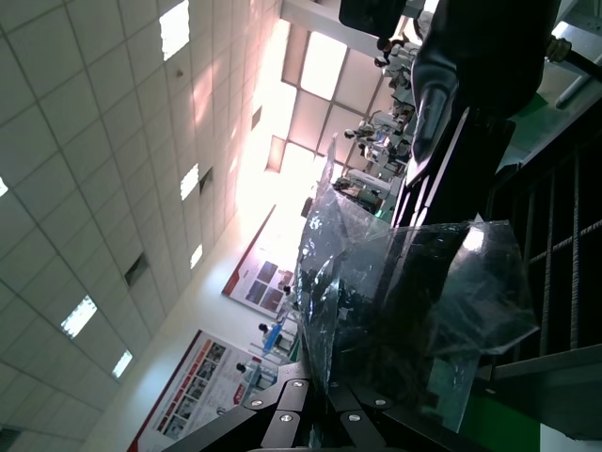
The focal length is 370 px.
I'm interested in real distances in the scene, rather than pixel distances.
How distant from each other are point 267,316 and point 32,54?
21.822 feet

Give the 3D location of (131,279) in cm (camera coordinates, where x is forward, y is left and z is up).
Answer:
(603.6, 274.8, -89.9)

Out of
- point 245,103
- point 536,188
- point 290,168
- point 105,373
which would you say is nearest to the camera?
point 536,188

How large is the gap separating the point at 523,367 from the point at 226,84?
6.608m

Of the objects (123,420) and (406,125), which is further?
(123,420)

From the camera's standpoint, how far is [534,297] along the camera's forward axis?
0.428 metres

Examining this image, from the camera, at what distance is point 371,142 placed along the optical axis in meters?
6.755

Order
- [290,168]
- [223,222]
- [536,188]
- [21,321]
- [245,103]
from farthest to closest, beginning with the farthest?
[290,168]
[223,222]
[245,103]
[21,321]
[536,188]

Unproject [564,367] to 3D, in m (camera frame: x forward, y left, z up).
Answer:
(0.301, -0.219, -0.118)

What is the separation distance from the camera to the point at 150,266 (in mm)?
6505

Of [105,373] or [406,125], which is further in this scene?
[105,373]

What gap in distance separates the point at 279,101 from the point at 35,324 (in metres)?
6.952

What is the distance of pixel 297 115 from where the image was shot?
9217 mm

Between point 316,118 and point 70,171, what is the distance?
20.730ft

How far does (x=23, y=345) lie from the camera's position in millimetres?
4242

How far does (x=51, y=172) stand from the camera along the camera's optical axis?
357.6cm

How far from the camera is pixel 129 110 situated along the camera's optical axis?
14.001 feet

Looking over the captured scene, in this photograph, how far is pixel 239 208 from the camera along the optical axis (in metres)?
9.904

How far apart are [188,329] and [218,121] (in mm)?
4559

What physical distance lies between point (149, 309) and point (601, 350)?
773.6 centimetres

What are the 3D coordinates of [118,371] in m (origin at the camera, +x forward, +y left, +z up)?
(6.995, 3.451, -2.809)

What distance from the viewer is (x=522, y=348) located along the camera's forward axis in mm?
401

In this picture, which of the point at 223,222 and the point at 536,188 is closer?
the point at 536,188
